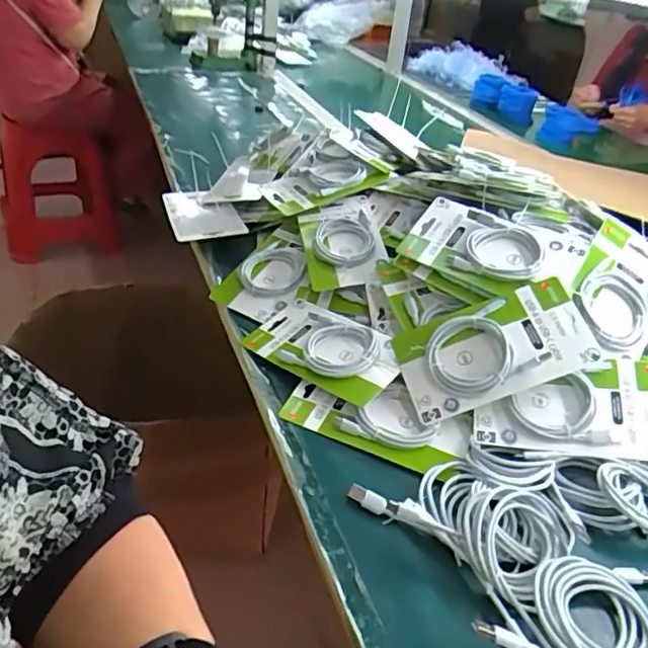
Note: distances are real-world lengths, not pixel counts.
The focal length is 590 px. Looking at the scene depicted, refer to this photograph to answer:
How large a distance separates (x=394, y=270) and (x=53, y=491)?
45.7 centimetres

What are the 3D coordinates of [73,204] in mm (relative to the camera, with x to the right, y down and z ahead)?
(-1003, -480, 2373)

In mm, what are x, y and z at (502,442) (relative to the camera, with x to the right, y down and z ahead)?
(169, 112, 559)

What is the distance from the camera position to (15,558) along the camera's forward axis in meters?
0.274

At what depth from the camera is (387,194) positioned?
810mm

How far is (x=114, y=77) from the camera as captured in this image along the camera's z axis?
229.4 centimetres

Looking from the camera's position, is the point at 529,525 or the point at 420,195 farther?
the point at 420,195

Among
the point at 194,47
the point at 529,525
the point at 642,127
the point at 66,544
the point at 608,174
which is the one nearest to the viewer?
the point at 66,544

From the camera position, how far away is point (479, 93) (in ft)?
6.093

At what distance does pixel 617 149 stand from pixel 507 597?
1467 mm

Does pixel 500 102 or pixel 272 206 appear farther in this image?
pixel 500 102

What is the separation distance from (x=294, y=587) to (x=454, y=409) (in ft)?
2.665

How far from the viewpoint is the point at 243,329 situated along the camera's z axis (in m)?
0.700

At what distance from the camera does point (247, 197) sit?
91.3 centimetres

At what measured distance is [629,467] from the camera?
536mm

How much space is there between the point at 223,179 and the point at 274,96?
86.8cm

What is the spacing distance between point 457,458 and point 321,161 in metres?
0.557

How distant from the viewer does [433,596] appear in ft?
1.492

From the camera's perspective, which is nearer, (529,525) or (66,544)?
(66,544)

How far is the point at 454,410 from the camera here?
566 millimetres

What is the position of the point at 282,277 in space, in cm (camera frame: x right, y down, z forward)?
(-5.2, -5.9, 75.4)

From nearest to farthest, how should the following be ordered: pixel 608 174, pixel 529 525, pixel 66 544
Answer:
1. pixel 66 544
2. pixel 529 525
3. pixel 608 174

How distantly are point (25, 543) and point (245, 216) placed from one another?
700mm
